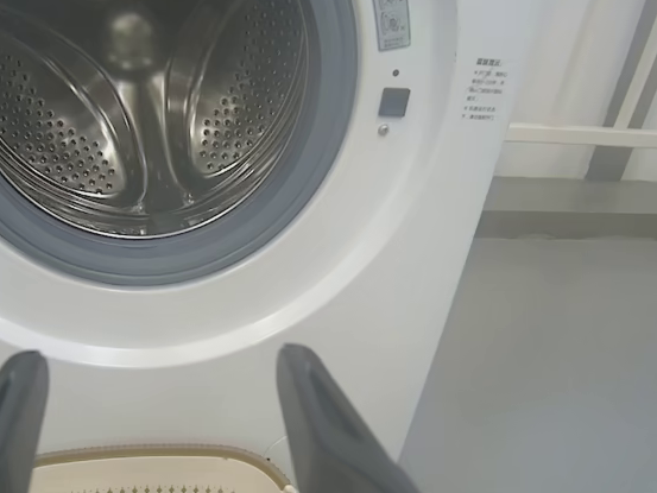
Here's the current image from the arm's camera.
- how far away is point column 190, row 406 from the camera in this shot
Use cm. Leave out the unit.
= 55
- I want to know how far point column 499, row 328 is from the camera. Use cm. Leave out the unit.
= 111
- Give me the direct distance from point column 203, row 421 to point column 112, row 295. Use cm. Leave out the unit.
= 16
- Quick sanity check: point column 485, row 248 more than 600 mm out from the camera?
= Yes.
